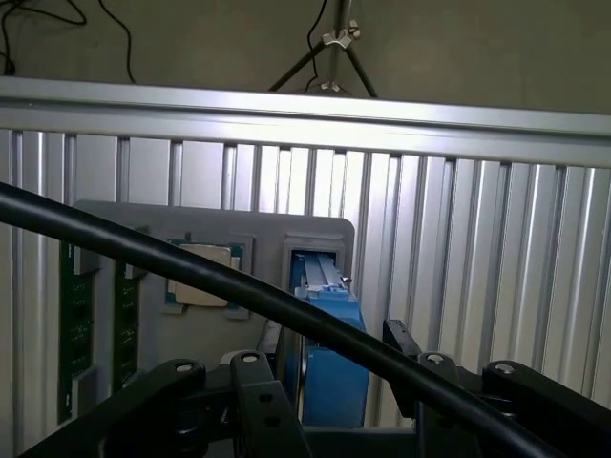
**camera to the point at x=502, y=218 distance pls**
about 27.4 cm

**How far away from the viewer does the point at x=482, y=31 sit?**
about 110.5 cm

**What's the camera's distance to the point at x=405, y=439?**
about 7.9 cm

**depth of the point at x=284, y=69**
about 110.4 cm

**Now determine: the point at x=375, y=35 or the point at x=217, y=92, which is farther from the camera?**
the point at x=375, y=35

**I want to know how far the point at x=584, y=157 is from the camera.**
about 27.0 cm

